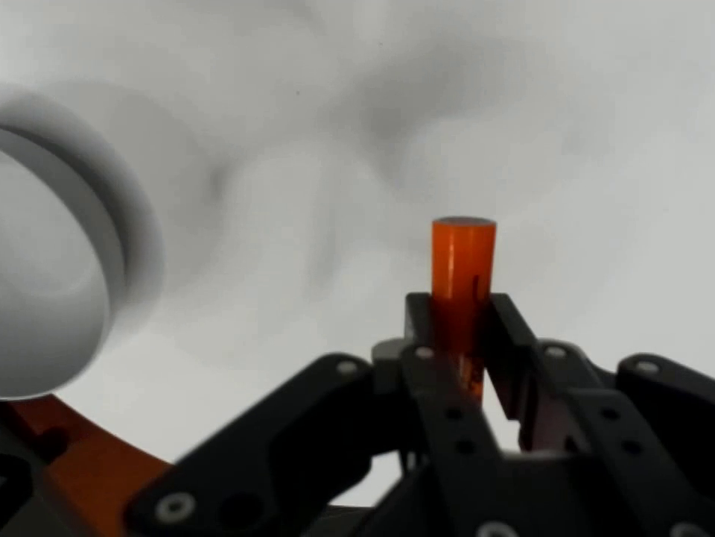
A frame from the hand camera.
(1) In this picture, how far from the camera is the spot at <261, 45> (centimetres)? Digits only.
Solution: 30
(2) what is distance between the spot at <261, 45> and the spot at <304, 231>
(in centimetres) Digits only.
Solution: 11
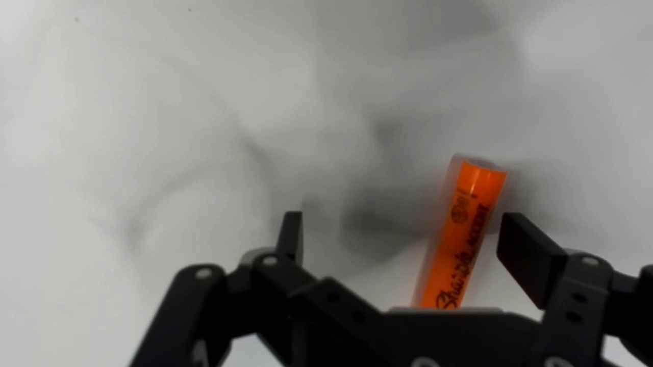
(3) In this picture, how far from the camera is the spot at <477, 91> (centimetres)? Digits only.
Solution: 16
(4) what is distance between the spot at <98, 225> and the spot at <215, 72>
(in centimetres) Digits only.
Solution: 10
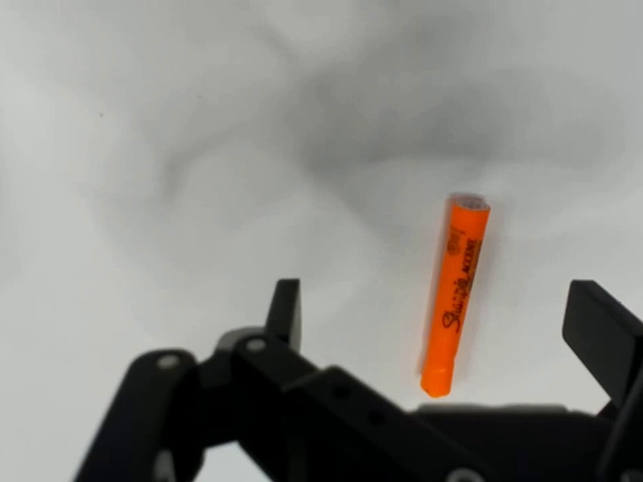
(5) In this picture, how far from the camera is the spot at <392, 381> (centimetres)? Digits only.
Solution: 30
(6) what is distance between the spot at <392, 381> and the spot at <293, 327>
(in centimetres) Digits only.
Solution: 19
